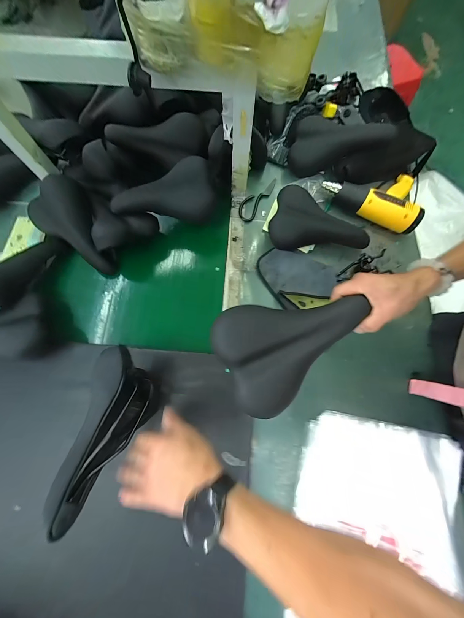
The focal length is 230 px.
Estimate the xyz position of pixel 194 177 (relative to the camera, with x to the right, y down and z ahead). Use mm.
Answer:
(-88, -308, 532)

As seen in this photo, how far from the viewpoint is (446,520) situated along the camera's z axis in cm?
45.8

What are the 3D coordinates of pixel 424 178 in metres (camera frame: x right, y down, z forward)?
(0.944, -0.644, 1.119)

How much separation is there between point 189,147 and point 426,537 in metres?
1.008

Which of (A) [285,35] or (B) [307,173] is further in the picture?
(B) [307,173]

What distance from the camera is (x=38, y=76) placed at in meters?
0.408

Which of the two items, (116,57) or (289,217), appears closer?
(116,57)

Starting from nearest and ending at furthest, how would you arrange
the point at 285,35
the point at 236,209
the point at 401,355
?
the point at 285,35
the point at 401,355
the point at 236,209

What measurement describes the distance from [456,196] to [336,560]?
152.7 cm

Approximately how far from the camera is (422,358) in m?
0.559

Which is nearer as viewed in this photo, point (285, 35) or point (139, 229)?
point (285, 35)

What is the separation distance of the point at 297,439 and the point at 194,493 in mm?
331

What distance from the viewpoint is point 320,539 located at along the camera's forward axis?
0.224m

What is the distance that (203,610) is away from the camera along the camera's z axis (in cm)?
43.1

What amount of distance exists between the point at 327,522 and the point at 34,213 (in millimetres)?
973

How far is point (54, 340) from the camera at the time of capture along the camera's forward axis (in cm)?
50.7

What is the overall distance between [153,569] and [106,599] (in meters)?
0.084

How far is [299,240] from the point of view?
1.955 feet

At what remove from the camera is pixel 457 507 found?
18.20 inches

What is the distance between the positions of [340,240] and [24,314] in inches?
30.55

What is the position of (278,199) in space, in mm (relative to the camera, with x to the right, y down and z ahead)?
(119, -277, 577)

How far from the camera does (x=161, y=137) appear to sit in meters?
0.565

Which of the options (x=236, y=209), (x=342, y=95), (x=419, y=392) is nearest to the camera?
(x=419, y=392)
